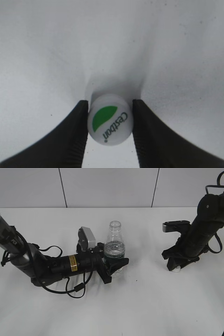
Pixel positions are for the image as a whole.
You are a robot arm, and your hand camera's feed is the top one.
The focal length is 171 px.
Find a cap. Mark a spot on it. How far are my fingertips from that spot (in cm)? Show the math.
Where the fingertips would meet: pixel (111, 113), depth ≈ 12.1 cm
Cap: pixel (109, 119), depth ≈ 10.6 cm
Forward = object depth − fingertip depth = 10.6 − 12.1 = -1.5 cm
Right of the fingertips ≈ -0.1 cm
Down from the fingertips ≈ 0.0 cm
Straight-line distance = √(forward² + right² + down²) = √((-1.5)² + (-0.1)² + 0.0²) = 1.5 cm
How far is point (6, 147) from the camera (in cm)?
14.1
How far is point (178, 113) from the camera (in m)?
0.114
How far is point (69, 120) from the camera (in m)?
0.090
